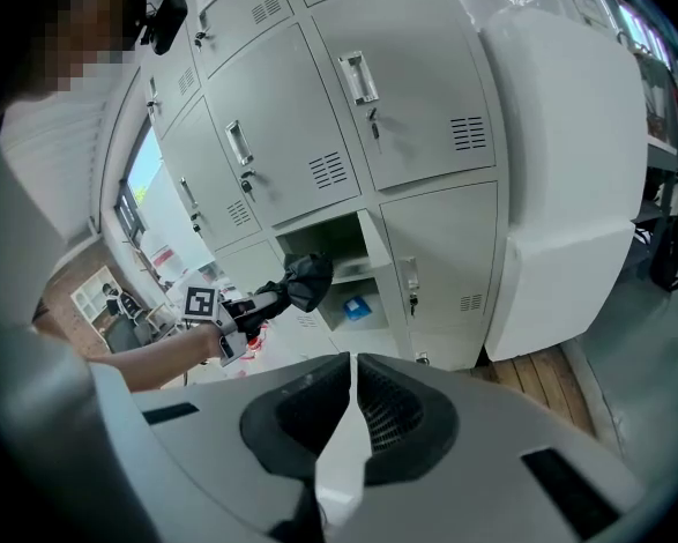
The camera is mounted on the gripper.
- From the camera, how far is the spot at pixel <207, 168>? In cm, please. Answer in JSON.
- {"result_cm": 39.5}
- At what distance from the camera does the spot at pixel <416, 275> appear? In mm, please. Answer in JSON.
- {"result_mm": 441}
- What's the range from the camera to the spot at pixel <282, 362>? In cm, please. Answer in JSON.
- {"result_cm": 87.9}
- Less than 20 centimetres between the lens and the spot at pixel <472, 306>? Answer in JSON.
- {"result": false}
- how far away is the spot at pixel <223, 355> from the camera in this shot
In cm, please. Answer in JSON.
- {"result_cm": 28.3}
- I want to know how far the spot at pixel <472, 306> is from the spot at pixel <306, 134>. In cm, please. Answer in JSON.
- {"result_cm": 64.4}
